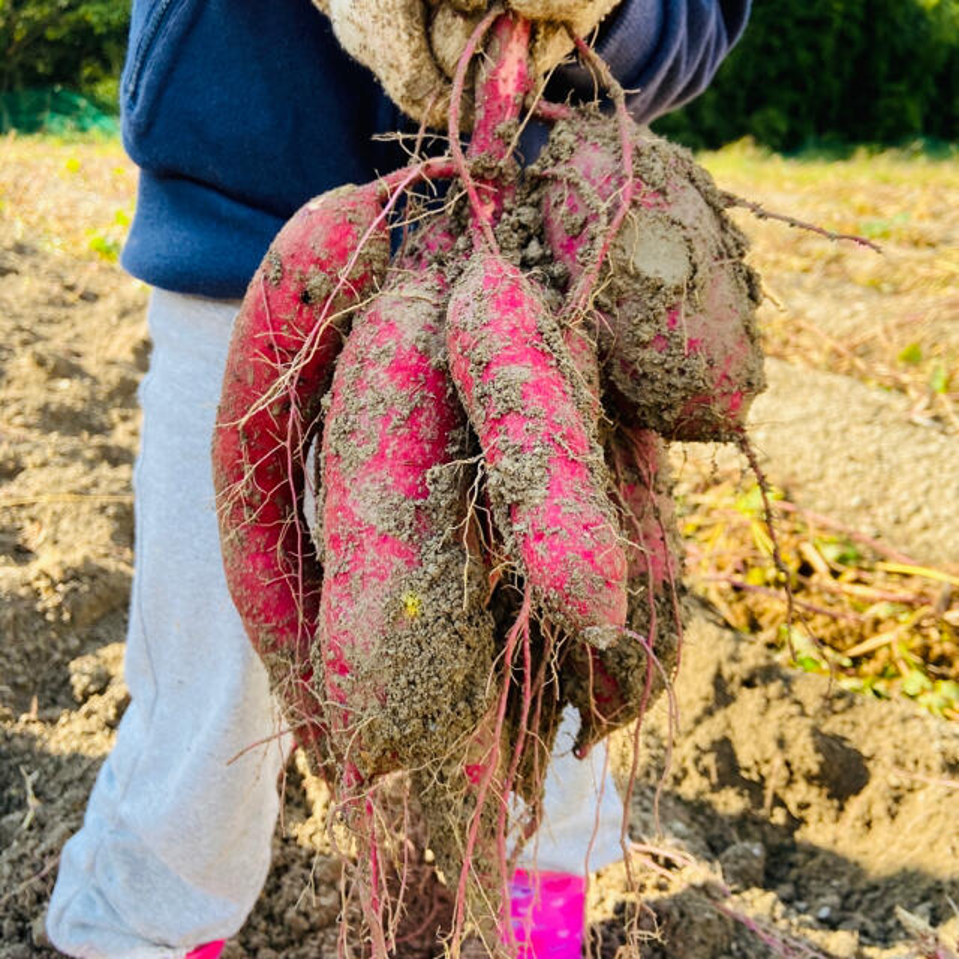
How far is the cluster of sweet potatoes at (477, 448) located from the sweet potato at (285, 420) in m? Roughly is fine. Return JSON. -> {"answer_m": 0.08}
Which sits closer to the camera, the surface at (185, 670) or the sweet potato at (285, 420), in this frame? Return JSON. -> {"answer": "sweet potato at (285, 420)"}
Give me the depth of the cluster of sweet potatoes. Answer in m. Roughly is fine. Return JSON. -> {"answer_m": 0.50}
Find the depth of the surface at (484, 105). Answer in m. Roughly is fine. Return JSON. -> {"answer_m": 0.52}
What's the depth of the surface at (372, 330) in this frame in m? Roughly is fine. Return JSON. -> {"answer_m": 0.50}
From where this photo was taken, how far away is the surface at (234, 484) in m? Roughly is fine. Return JSON. -> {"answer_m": 0.54}
So how far is the surface at (234, 484) from the surface at (372, 330) in m? Roughly is fine. Return JSON. -> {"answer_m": 0.09}
